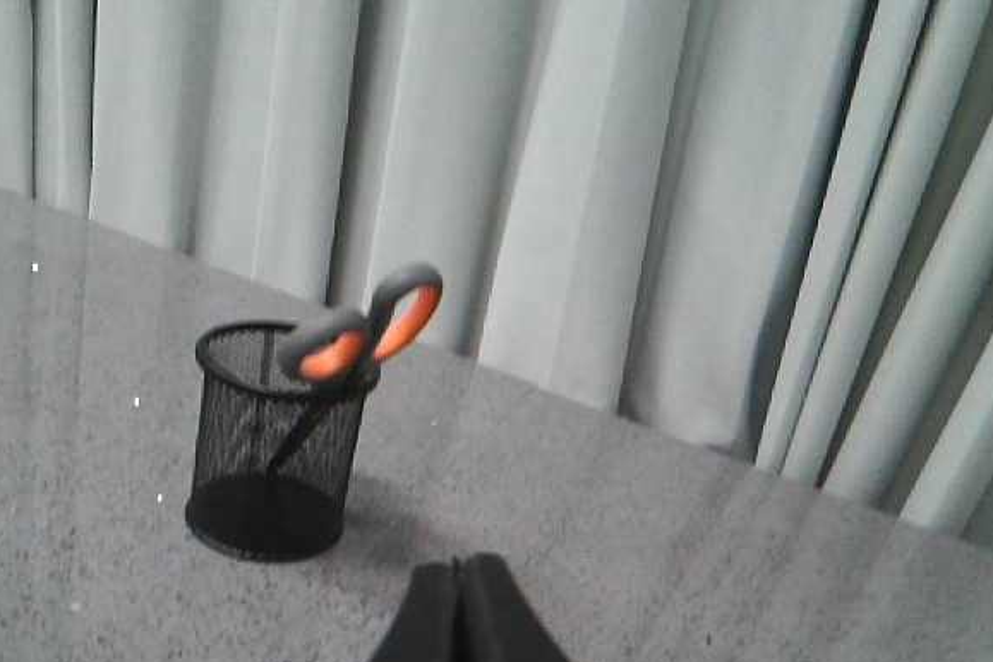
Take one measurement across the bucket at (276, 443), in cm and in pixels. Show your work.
Physical size ~ 7.5 cm
Edges: (197, 436), (354, 447)
Size in pixels = sqrt((354 - 197)**2 + (447 - 436)**2) = 157 px
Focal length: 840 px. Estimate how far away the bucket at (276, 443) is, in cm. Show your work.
Depth = focal length * physical size / size in pixels = 840 * 7.5 / 157 = 40.1 cm
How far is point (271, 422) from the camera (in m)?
0.384
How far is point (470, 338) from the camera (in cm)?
74.5
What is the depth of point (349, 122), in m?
0.731
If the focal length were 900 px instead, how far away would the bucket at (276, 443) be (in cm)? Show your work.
Depth = focal length * physical size / size in pixels = 900 * 7.5 / 157 = 43.0 cm
